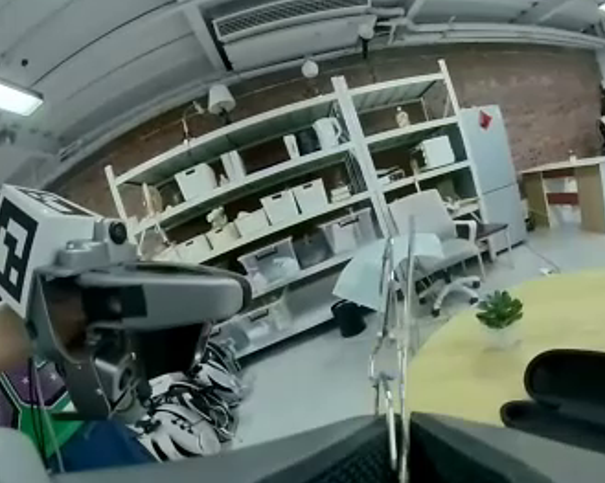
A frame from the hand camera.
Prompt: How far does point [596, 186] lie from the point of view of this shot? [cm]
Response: 162.0 centimeters

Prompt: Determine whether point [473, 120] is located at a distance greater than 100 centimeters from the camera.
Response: yes

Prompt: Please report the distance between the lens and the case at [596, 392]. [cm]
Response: 14.9 centimeters

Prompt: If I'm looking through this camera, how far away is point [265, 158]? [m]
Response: 2.835 meters

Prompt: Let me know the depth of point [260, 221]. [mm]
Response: 2296 millimeters

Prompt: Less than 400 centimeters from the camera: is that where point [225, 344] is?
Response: yes

